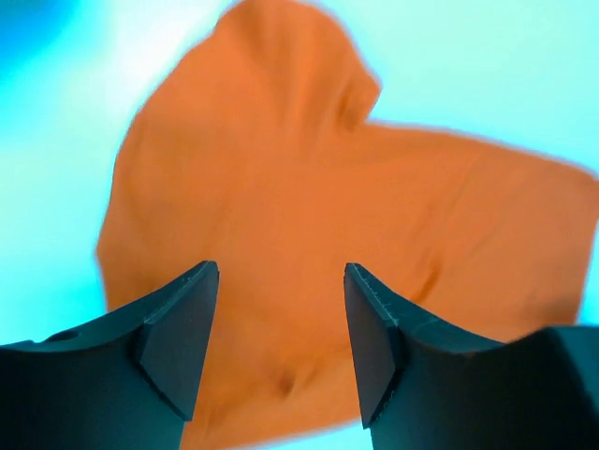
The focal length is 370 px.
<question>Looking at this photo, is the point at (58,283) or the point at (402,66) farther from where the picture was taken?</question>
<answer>the point at (402,66)</answer>
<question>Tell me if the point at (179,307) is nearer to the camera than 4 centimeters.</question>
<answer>nope</answer>
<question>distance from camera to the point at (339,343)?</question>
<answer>about 38.7 centimeters</answer>
